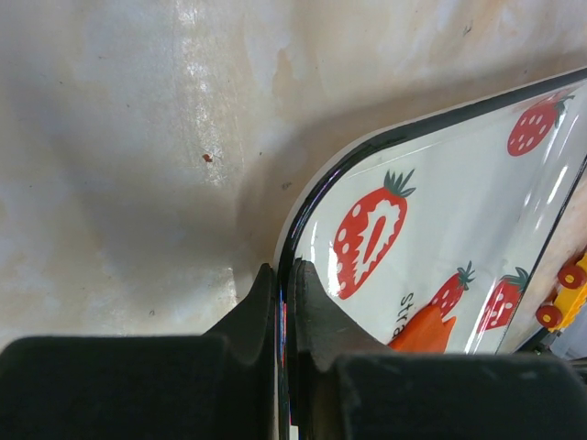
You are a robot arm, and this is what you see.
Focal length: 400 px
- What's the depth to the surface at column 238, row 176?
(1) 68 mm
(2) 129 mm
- (2)
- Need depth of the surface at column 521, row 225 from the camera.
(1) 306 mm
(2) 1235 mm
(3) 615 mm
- (1)
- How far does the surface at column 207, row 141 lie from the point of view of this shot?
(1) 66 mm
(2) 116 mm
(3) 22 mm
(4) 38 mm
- (2)
